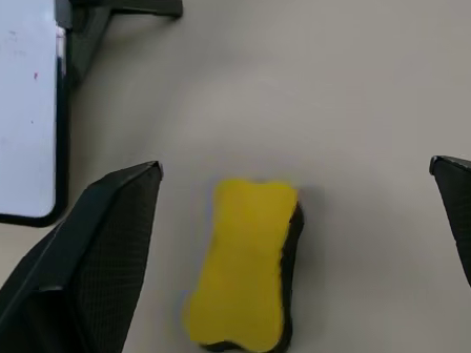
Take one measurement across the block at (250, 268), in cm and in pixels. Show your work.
Real size: about 3.8 cm
Endpoints: (203, 263), (293, 273)
Size in pixels = sqrt((293 - 203)^2 + (273 - 263)^2) = 91 px
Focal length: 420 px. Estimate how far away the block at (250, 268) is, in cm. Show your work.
Distance = focal length * real size / size in pixels = 420 * 3.8 / 91 = 17.5 cm
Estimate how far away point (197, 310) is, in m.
0.159
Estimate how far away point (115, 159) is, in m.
0.212
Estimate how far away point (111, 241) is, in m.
0.071
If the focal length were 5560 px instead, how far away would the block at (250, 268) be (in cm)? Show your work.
Distance = focal length * real size / size in pixels = 5560 * 3.8 / 91 = 232.2 cm
